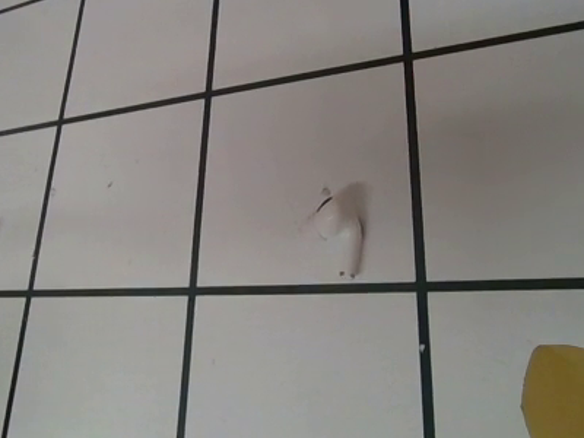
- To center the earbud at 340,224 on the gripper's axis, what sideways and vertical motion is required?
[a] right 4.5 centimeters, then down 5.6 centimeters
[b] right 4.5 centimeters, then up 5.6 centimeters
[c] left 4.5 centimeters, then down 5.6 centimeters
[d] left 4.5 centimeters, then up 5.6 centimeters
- [a] right 4.5 centimeters, then down 5.6 centimeters
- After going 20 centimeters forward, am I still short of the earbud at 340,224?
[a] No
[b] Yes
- [a] No
